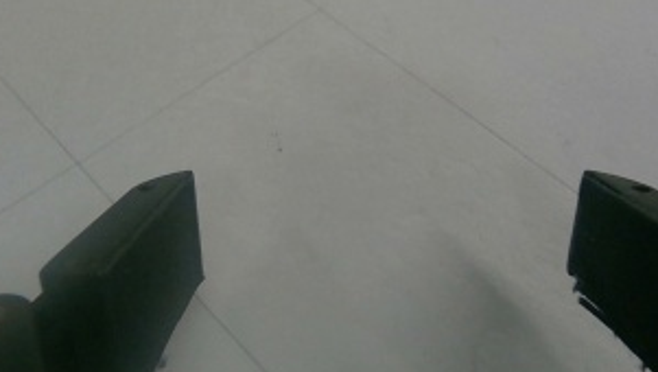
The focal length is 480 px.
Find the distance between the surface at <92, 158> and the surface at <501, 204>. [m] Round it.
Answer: 0.12
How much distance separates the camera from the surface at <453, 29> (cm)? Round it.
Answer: 17
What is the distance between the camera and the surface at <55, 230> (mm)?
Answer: 124
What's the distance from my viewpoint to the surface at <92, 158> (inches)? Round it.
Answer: 5
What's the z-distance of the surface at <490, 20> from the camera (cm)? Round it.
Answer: 17
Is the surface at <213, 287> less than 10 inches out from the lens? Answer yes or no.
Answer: yes
